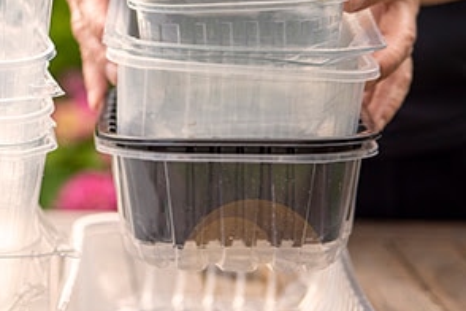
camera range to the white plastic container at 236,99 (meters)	0.972
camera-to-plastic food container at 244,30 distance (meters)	0.966
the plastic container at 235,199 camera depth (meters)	0.989
